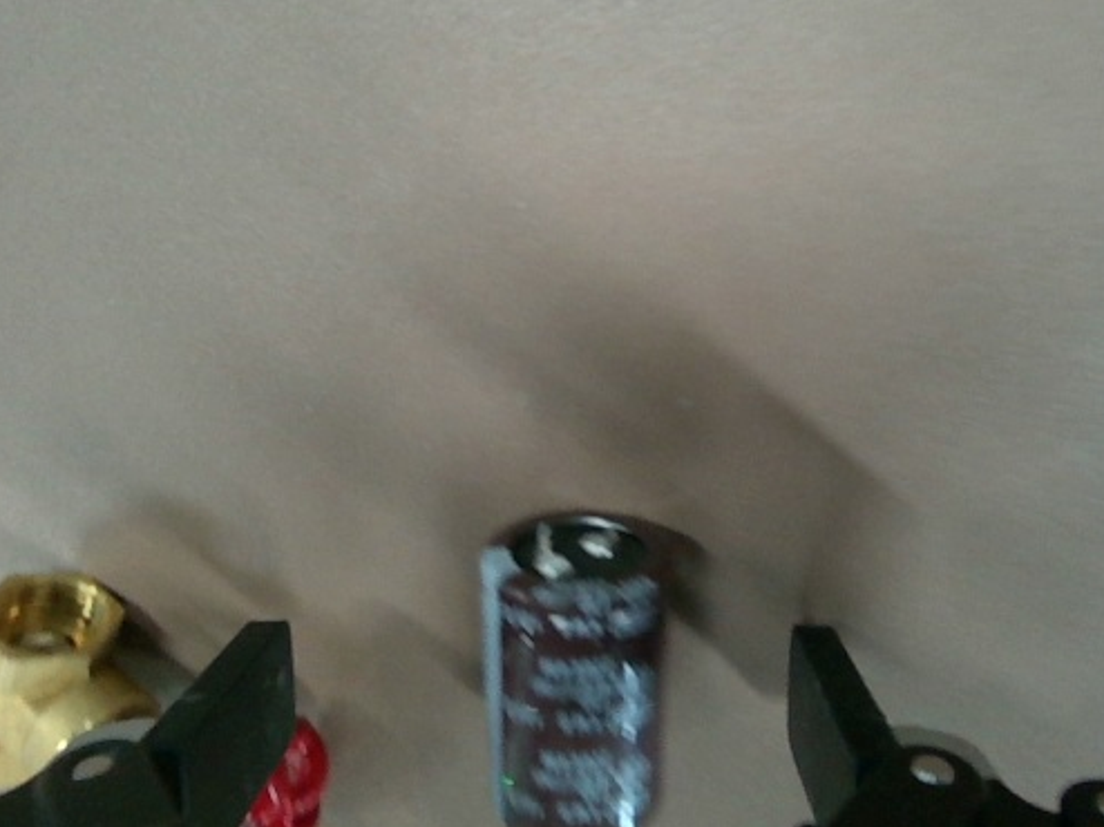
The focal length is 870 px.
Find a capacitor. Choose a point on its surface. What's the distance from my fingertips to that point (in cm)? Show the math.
Where the fingertips would meet: pixel (540, 674), depth ~ 16.4 cm
Capacitor: pixel (575, 582), depth ~ 13.0 cm
Forward = object depth - fingertip depth = 13.0 - 16.4 = -3.4 cm
Right of the fingertips ~ 0.7 cm
Down from the fingertips ~ -2.7 cm
Straight-line distance = sqrt(forward**2 + right**2 + down**2) = sqrt((-3.4)**2 + 0.7**2 + (-2.7)**2) = 4.4 cm
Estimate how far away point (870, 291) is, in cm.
13.4
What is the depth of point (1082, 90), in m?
0.12
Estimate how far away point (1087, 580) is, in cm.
13.7
